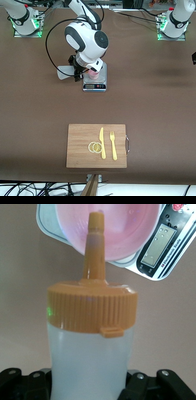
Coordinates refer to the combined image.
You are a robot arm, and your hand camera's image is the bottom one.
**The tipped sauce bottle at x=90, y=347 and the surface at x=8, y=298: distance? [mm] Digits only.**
347

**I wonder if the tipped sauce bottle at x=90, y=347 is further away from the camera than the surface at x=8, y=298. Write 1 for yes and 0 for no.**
0

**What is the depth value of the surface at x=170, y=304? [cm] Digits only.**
26.9

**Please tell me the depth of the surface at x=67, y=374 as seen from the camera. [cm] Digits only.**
8.1

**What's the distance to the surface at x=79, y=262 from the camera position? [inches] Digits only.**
10.6

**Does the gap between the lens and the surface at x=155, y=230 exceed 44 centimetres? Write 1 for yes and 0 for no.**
0

